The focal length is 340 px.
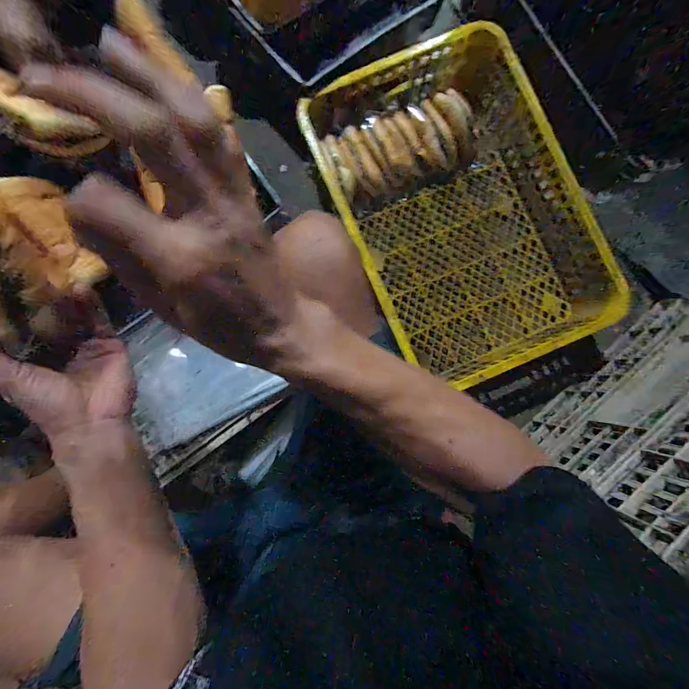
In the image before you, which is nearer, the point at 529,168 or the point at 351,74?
the point at 351,74

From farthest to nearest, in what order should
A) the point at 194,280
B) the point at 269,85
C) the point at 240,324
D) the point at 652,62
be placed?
the point at 269,85 > the point at 652,62 > the point at 240,324 > the point at 194,280

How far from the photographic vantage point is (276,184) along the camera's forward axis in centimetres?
81.5

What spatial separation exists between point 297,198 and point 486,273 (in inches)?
18.57

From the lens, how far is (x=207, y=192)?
15.8cm

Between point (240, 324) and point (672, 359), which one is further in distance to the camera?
point (672, 359)

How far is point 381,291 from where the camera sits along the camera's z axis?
614mm

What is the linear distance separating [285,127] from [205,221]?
737 millimetres

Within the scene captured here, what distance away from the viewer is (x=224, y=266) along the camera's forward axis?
16.4 centimetres

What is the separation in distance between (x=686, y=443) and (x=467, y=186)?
59.8 cm

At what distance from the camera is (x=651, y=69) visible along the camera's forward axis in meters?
0.584

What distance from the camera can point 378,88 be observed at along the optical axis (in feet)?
2.219

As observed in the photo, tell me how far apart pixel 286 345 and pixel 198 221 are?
0.257ft

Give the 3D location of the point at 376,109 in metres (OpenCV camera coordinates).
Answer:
(0.063, -0.479, 0.701)

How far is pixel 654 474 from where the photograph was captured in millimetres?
449

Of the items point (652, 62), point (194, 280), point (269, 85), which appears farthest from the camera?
point (269, 85)

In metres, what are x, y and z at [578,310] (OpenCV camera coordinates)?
(0.493, -0.074, 0.735)

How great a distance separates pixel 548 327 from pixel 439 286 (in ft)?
0.783

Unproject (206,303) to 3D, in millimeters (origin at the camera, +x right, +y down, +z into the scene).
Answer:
(-68, -21, 167)

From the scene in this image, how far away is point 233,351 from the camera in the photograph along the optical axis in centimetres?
19.0

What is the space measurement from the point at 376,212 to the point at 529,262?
351 millimetres

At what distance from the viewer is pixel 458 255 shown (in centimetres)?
76.0
